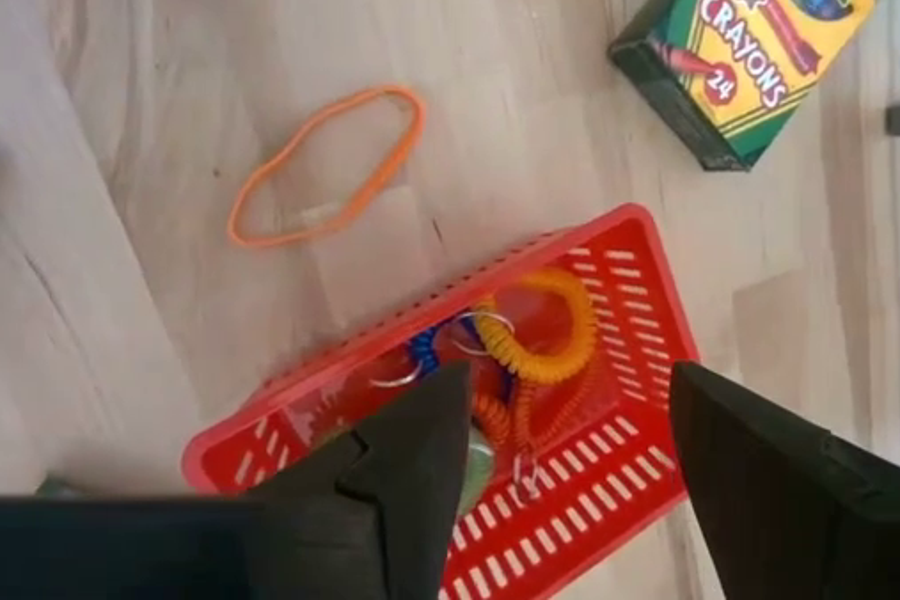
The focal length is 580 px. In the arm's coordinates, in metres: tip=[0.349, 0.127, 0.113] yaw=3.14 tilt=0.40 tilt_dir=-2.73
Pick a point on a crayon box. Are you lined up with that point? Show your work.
Crayon box: at (732, 41)
Where the gripper would land: (479, 300)
Gap right in the picture ≈ 0.110 m
Gap up in the picture ≈ 0.087 m
Picture right, in the arm's axes = (cos(yaw), sin(yaw)) = (cos(3.14), sin(3.14)) = (-1.000, 0.002)
Picture up, in the arm's axes = (-sin(yaw), cos(yaw)) = (-0.002, -1.000)
Move = gap right · picture right + gap up · picture up = 0.110 · (-1.000, 0.002) + 0.087 · (-0.002, -1.000) = (-0.110, -0.087) m
Goal = tip + move = (0.349, 0.127) + (-0.110, -0.087) = (0.239, 0.040) m
Length of the move = √((-0.110)² + (-0.087)²) = 0.140 m
Lined up (within 0.02 m)? 0.140 ≥ 0.02, so no
